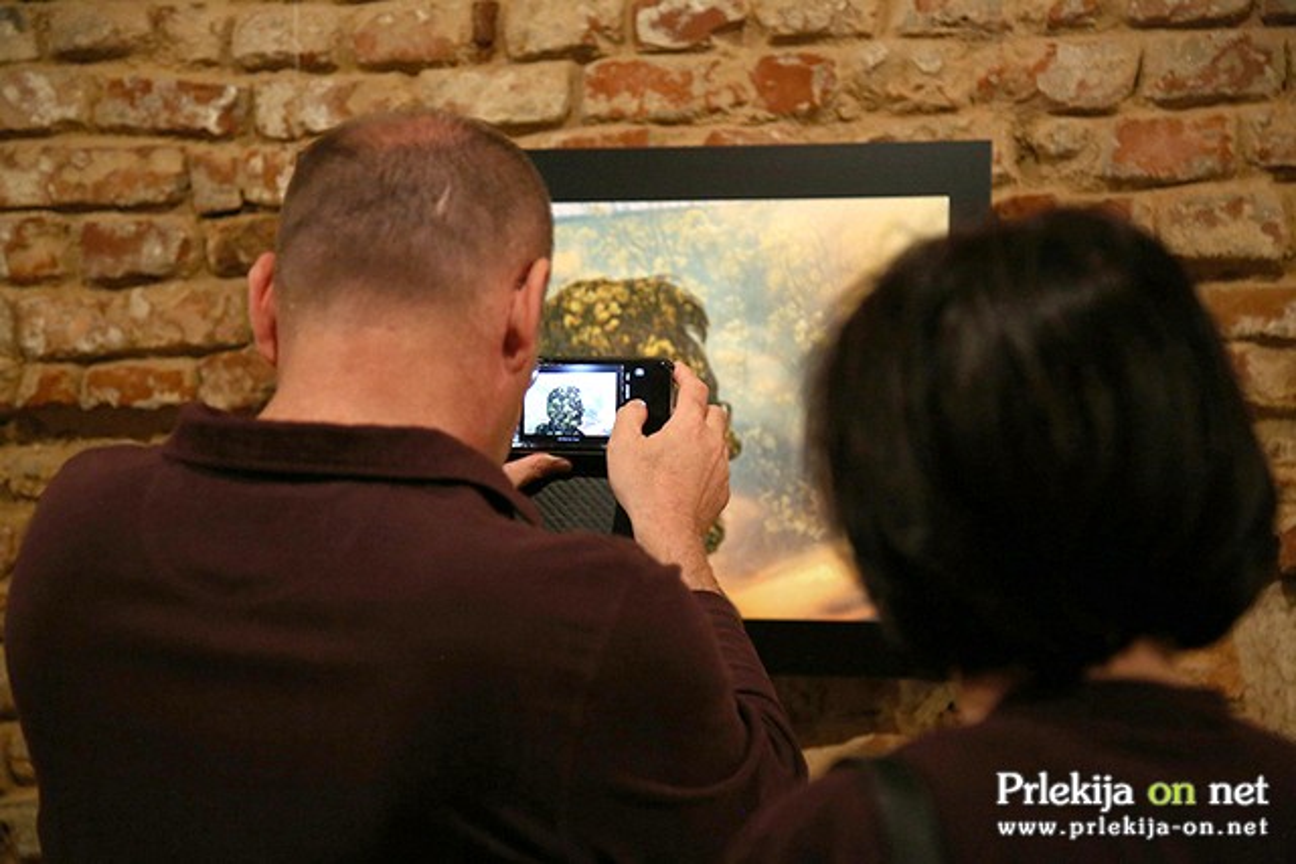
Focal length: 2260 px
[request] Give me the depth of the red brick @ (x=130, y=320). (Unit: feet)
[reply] about 7 feet
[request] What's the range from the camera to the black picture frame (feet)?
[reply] about 7 feet
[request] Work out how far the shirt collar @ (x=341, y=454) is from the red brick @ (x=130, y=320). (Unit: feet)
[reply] about 3 feet
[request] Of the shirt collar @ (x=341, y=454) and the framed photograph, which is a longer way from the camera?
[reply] the framed photograph
